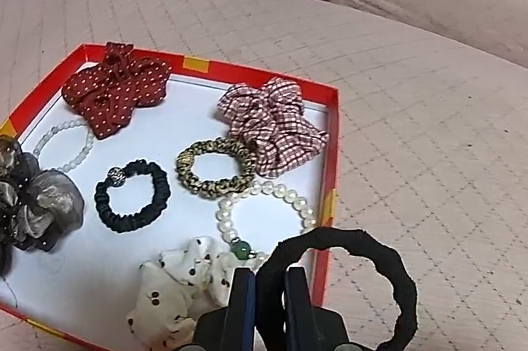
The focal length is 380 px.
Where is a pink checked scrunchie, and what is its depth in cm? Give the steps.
Position in the image: (267, 116)
Endpoints: (249, 86), (297, 166)
Apparent size = √((297 − 249)² + (166 − 86)²) = 93 px
Real size ≈ 7.6 cm
Distance from the camera = focal length × real size / apparent size = 380 × 7.6 / 93 = 31.1 cm
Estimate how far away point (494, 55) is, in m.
0.552
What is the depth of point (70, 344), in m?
0.186
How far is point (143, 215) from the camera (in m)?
0.241
